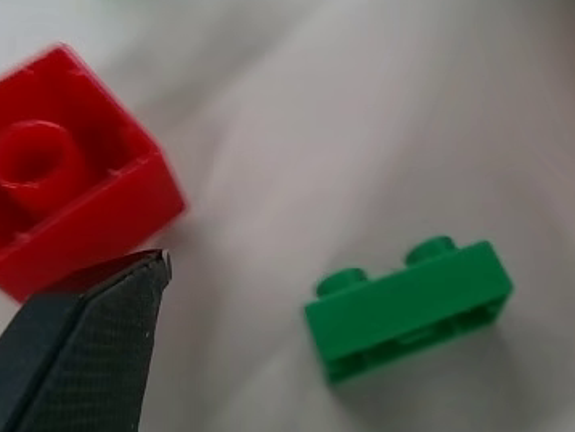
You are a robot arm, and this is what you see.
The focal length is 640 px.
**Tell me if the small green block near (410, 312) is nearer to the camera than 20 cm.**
yes

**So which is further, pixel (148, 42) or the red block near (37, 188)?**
pixel (148, 42)

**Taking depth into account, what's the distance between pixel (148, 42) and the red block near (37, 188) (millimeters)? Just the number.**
57

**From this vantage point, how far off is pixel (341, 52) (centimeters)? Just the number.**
14.3

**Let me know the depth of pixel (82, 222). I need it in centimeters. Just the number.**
10.2

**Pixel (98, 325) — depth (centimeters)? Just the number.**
7.7

